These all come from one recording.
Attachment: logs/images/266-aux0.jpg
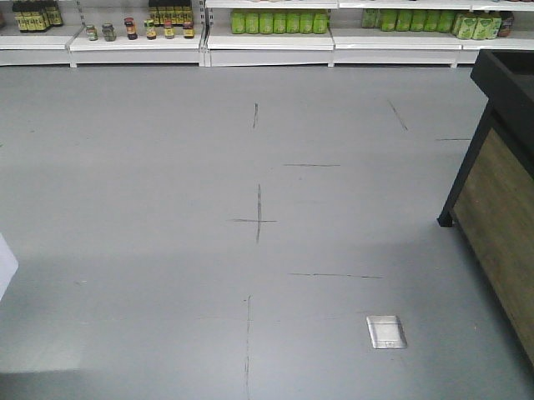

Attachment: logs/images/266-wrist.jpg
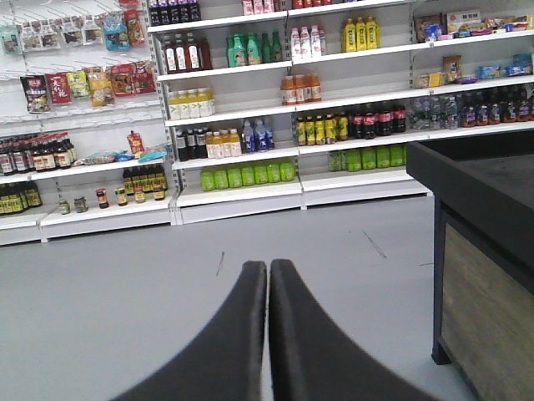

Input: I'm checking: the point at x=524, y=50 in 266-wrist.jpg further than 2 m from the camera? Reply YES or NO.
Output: YES.
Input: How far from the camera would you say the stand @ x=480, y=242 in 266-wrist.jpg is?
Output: Roughly 0.99 m.
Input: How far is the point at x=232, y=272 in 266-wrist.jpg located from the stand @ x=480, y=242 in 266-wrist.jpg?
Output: Roughly 1.34 m.
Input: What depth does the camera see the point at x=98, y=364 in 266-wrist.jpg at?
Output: Roughly 1.54 m.
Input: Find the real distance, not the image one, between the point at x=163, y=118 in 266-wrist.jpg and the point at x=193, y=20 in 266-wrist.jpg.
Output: Roughly 0.74 m.
